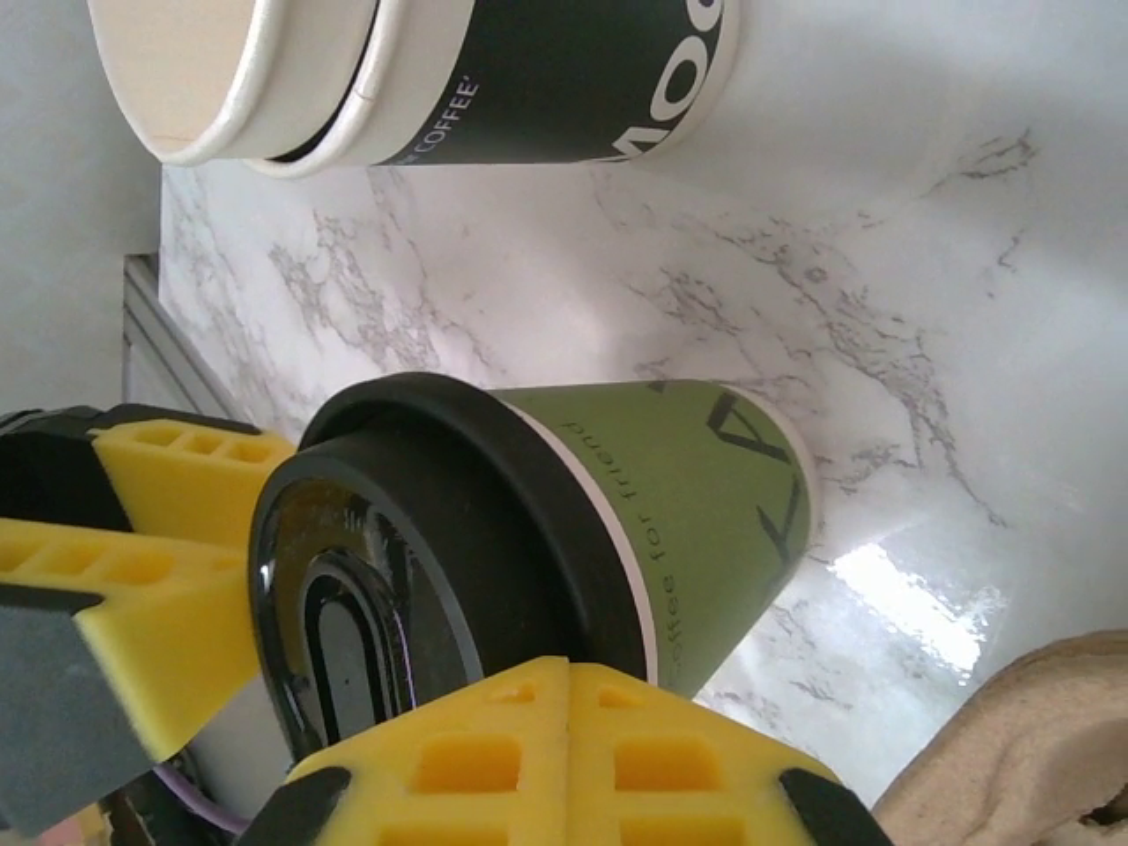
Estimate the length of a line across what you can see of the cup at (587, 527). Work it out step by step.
True size: about 12.9 cm
Opposite edges: (251, 581), (813, 492)
Apparent size = sqrt((813 - 251)^2 + (581 - 492)^2) = 569 px
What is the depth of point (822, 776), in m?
0.063
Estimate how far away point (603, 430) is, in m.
0.120
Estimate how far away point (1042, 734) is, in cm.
10.8
